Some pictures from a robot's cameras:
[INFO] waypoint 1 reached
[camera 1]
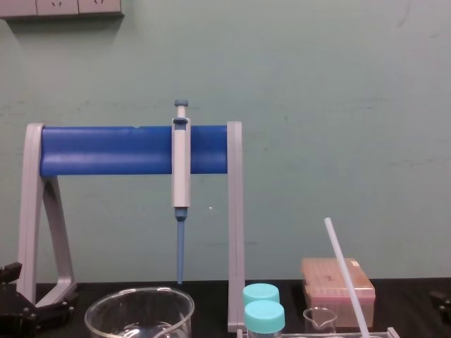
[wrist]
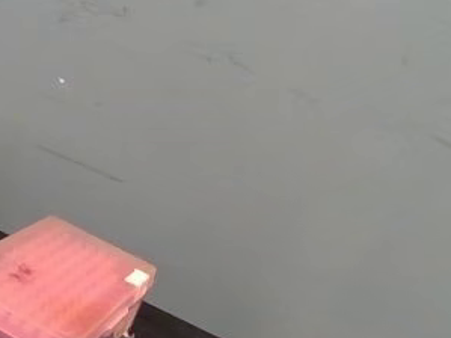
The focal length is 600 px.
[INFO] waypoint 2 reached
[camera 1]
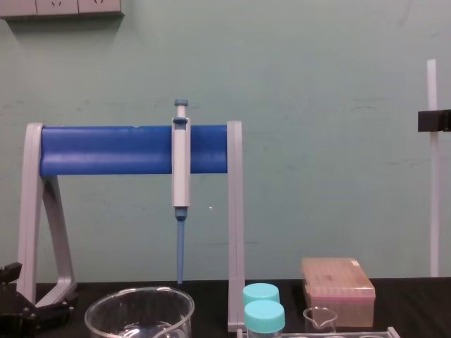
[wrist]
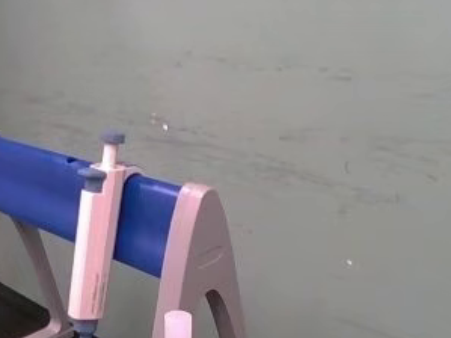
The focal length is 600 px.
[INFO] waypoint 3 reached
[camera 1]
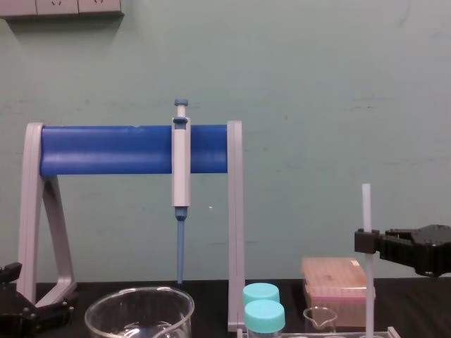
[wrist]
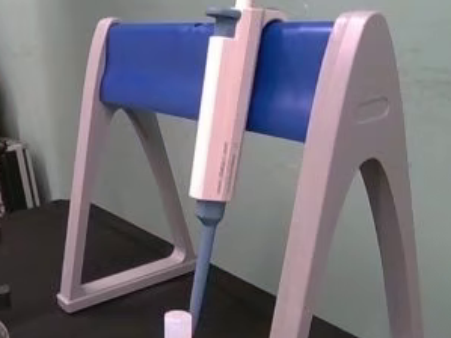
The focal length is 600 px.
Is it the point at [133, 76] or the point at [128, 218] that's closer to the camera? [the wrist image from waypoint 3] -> the point at [133, 76]
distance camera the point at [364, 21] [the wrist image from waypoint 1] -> about 629mm
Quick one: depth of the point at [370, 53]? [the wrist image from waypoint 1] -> about 633mm
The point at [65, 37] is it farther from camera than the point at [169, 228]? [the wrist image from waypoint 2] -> yes
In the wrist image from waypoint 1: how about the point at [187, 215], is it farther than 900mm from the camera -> no
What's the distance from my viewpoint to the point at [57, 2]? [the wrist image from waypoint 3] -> about 1392mm
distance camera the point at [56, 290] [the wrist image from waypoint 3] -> about 617mm
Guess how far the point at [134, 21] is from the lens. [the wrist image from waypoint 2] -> about 909mm
